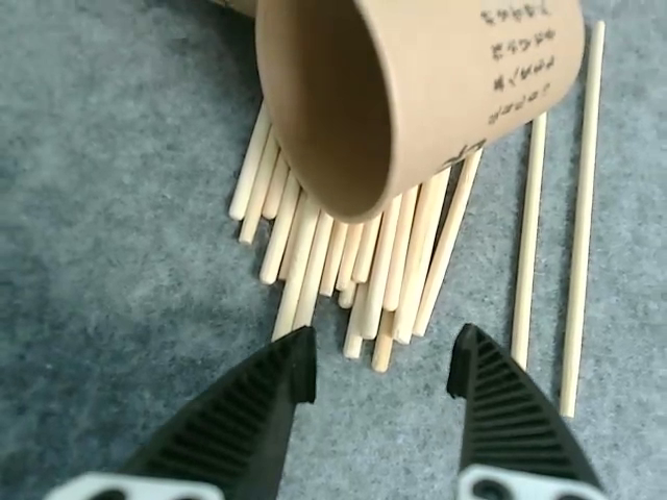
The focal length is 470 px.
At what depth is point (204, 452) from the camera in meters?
0.083

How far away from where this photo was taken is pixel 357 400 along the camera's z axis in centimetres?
16.0

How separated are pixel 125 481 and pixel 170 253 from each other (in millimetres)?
98

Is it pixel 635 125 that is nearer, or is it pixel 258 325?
pixel 258 325

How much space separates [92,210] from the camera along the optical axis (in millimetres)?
159

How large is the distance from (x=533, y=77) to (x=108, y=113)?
146 mm

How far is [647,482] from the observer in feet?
0.575

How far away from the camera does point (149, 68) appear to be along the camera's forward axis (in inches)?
7.12

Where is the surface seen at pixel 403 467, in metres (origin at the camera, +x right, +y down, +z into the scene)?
(0.020, 0.072, 0.157)

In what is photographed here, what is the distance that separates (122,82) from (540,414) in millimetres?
175

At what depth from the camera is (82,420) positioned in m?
0.139

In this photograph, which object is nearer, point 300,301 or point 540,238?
point 300,301

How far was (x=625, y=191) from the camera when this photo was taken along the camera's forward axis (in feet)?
0.725

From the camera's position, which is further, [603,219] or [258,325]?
[603,219]

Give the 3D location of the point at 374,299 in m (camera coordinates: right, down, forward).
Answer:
(0.011, 0.017, 0.161)

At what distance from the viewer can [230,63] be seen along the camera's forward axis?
0.623 feet

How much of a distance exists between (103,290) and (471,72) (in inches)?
5.09
